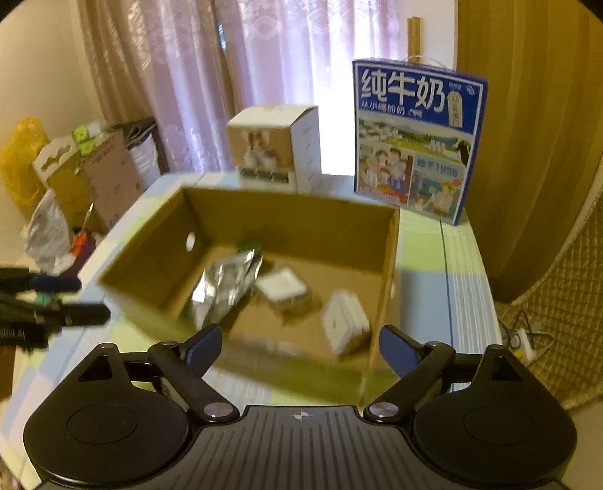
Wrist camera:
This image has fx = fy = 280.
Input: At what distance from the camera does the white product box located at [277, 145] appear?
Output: 447 mm
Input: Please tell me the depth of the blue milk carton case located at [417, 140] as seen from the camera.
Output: 414 mm
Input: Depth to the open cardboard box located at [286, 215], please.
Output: 391 mm
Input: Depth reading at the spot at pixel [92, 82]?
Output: 1182 mm
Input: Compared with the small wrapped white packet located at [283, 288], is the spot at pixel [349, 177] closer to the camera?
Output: no
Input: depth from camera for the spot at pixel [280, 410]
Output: 57 mm
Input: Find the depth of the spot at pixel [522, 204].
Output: 561 mm
